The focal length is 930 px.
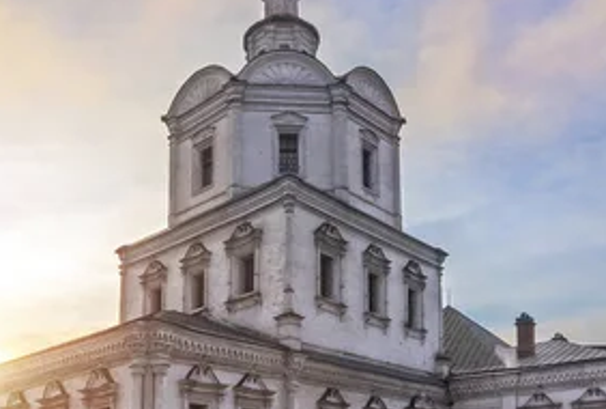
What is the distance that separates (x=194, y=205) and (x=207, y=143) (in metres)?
2.49

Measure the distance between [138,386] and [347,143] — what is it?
47.2 feet

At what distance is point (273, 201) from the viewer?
3165 cm

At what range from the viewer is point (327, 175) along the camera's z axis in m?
35.5

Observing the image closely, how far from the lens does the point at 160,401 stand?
993 inches

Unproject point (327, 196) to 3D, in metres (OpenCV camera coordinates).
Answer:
(0.85, -0.26, 32.94)

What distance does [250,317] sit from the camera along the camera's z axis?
31.8 m

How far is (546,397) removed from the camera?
37768 millimetres

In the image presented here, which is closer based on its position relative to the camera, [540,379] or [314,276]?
[314,276]

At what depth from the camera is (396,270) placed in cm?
3714

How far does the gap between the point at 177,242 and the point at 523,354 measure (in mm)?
16213

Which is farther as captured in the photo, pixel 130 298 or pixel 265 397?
pixel 130 298

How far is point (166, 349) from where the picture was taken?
1009 inches

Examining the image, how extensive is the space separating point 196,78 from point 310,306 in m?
11.1

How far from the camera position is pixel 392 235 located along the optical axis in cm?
3649

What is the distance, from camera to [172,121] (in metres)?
37.8

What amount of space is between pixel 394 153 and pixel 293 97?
560 centimetres

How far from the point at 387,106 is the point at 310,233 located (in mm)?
8786

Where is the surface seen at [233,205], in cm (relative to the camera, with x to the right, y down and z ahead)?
(-250, 4, 3298)

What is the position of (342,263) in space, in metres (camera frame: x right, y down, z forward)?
(1.42, 2.14, 33.75)
